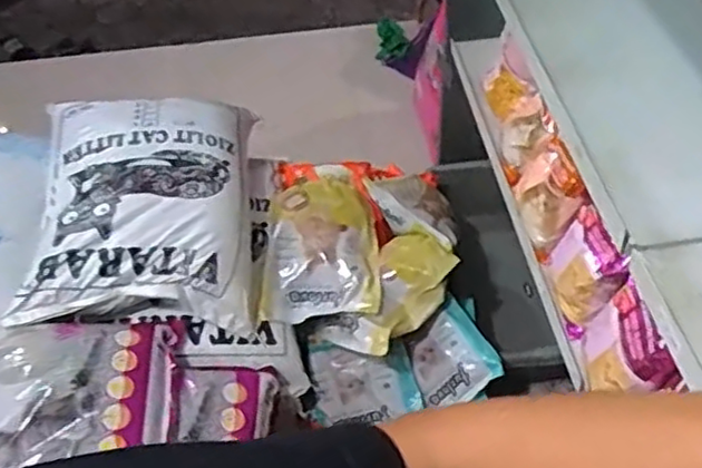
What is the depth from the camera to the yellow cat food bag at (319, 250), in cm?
134.9
